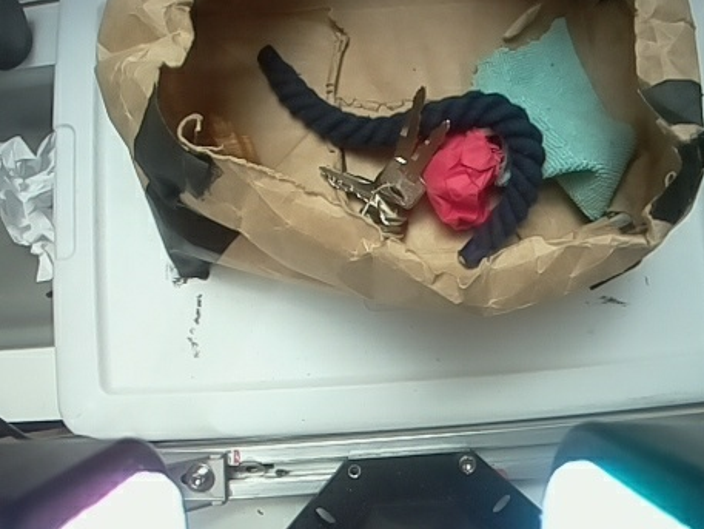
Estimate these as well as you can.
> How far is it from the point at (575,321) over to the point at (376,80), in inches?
7.2 inches
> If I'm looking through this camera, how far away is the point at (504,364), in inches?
11.2 inches
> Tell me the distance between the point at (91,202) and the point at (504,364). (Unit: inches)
10.2 inches
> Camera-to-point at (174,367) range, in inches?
11.2 inches
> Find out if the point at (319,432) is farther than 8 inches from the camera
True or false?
true
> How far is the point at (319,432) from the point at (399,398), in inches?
1.9 inches
